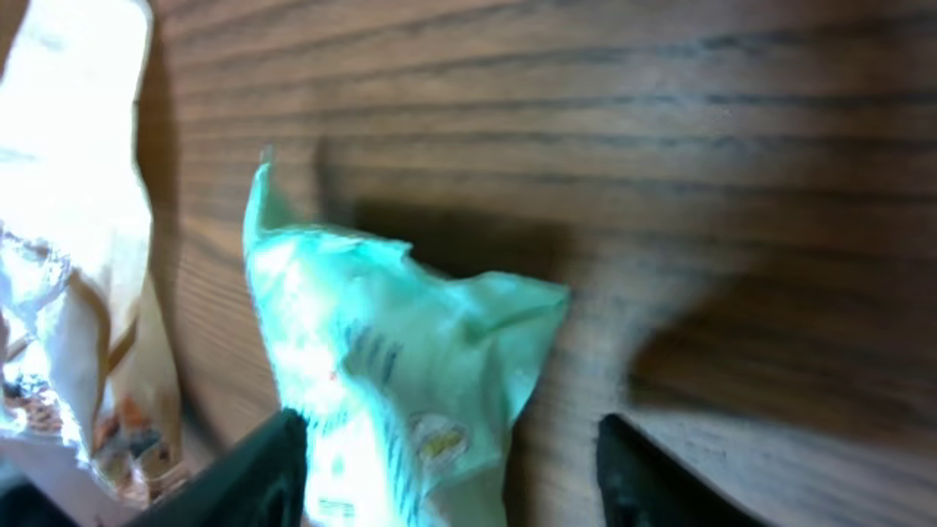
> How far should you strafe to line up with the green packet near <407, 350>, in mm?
Best guess: 11 mm to the left.
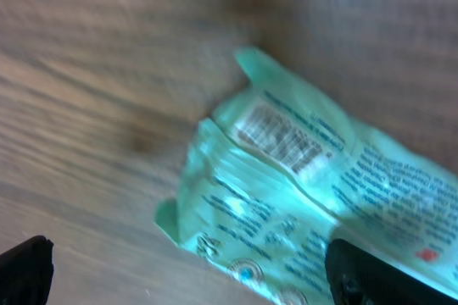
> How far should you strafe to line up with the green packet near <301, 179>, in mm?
Best guess: 42 mm to the right.
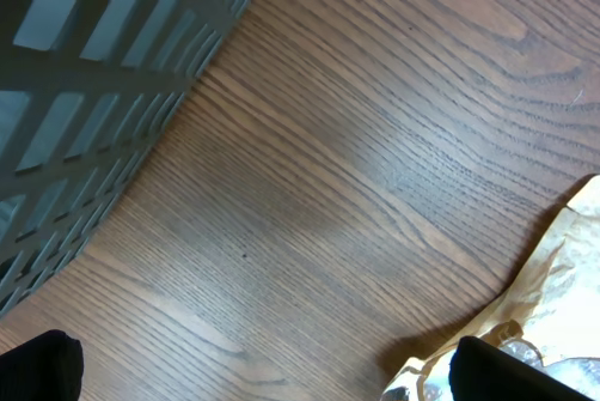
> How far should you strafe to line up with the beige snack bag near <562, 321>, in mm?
Best guess: 182 mm to the right.
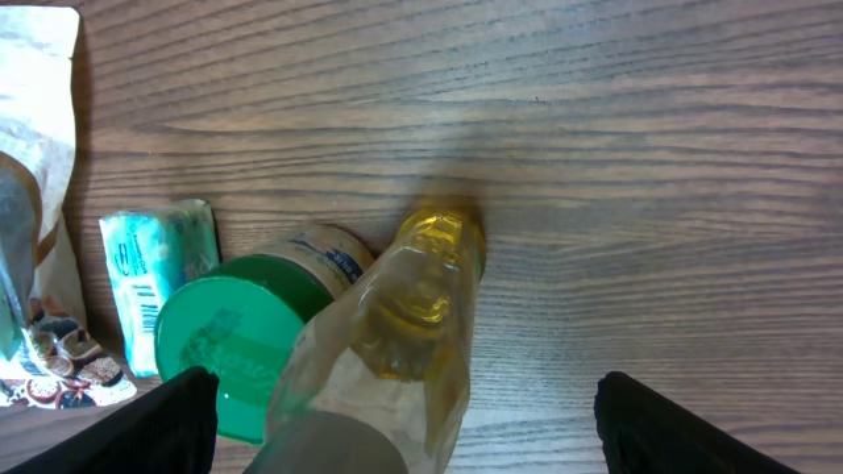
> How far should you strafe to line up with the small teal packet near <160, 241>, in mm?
Best guess: 115 mm to the left.
